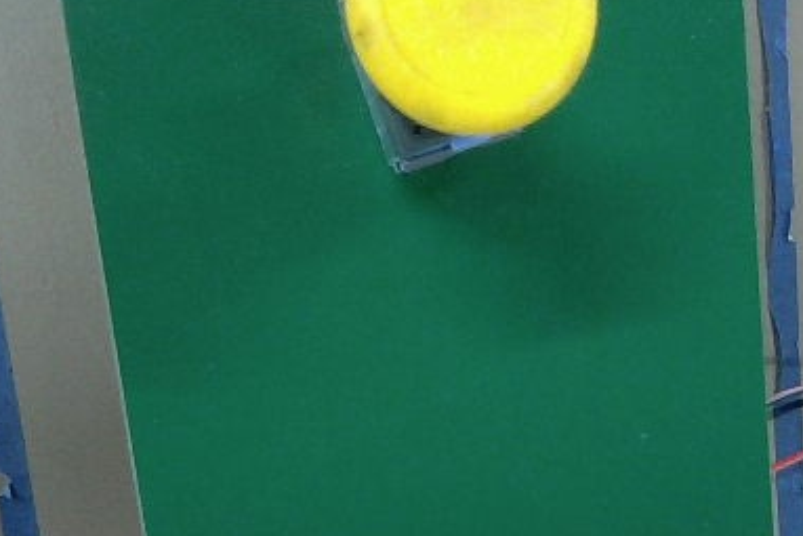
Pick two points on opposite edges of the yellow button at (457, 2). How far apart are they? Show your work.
Actual size ≈ 3.8 cm
Edge pixels: (345, 2), (595, 2)
Apparent size = 595 − 345 = 250 px
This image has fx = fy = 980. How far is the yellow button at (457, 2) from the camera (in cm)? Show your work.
Depth = focal length × actual size / apparent size = 980 × 3.8 / 250 = 14.9 cm
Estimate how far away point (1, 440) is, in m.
0.281
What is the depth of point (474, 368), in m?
0.228
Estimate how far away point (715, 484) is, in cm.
24.1
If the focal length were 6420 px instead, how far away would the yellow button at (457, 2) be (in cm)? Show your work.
Depth = focal length × actual size / apparent size = 6420 × 3.8 / 250 = 97.6 cm
